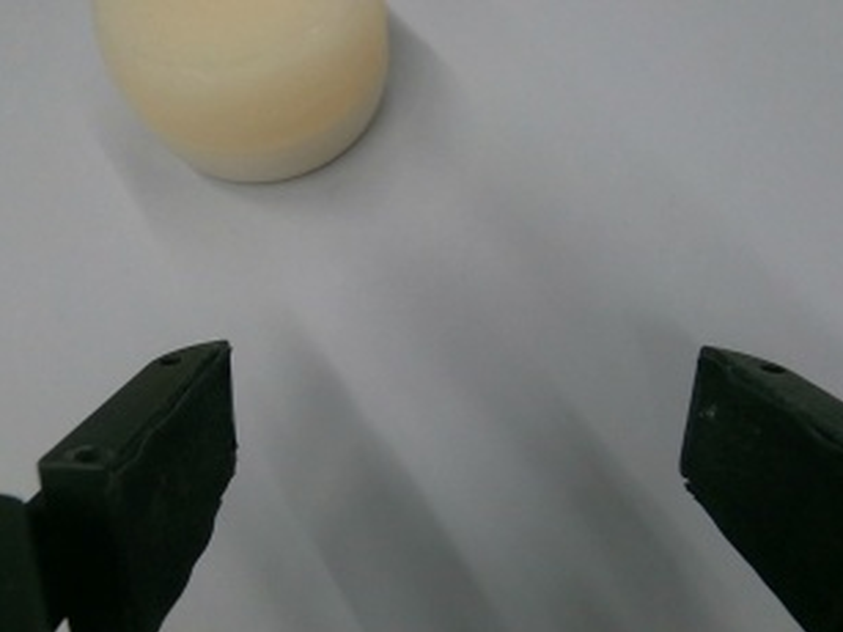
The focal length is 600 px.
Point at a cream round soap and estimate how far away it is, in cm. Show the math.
Position in the image: (248, 75)
Opposite edges: (122, 90), (380, 90)
Apparent size = 380 − 122 = 258 px
Actual size ≈ 5.7 cm
Distance = focal length × actual size / apparent size = 600 × 5.7 / 258 = 13.3 cm
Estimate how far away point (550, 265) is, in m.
0.137
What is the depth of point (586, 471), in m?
0.125
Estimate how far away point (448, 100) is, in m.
0.153
